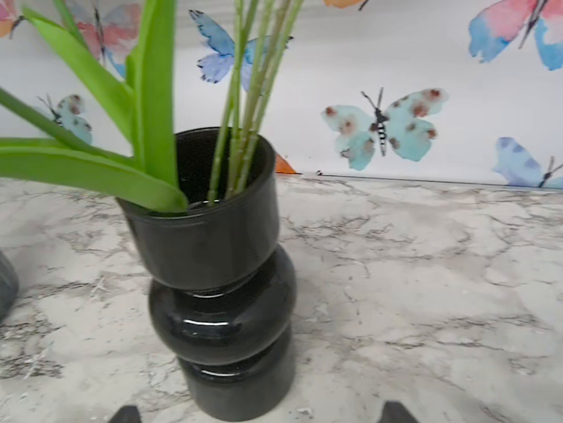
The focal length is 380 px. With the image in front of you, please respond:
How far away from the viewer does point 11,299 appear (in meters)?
0.376

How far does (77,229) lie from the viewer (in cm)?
48.4

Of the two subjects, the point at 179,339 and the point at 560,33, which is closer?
the point at 179,339

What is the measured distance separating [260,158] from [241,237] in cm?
4.9

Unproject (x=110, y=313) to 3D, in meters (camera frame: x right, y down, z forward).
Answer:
(-0.172, 0.095, 0.369)

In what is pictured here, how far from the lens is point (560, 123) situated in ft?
1.496

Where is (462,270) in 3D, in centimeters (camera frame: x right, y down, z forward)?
(17.2, 5.3, 38.5)

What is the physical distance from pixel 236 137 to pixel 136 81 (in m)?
0.087

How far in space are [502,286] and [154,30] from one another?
360mm

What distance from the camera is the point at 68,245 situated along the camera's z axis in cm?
45.9

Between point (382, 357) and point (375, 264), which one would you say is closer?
point (382, 357)

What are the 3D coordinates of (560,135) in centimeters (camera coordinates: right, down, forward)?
(31.4, -8.0, 46.2)

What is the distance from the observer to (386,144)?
517mm

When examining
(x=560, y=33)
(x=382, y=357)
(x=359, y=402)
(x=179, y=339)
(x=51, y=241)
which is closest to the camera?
(x=179, y=339)

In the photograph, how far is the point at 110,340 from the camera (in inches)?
13.56

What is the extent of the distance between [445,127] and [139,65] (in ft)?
1.437

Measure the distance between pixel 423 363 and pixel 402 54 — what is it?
1.045 feet

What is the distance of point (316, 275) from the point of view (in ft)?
1.286

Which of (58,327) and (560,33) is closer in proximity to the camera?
(58,327)

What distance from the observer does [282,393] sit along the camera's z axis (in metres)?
0.285

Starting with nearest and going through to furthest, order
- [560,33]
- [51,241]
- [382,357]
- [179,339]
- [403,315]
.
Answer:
[179,339]
[382,357]
[403,315]
[560,33]
[51,241]

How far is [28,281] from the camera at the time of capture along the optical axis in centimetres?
41.5

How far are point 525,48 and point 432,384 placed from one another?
342 mm
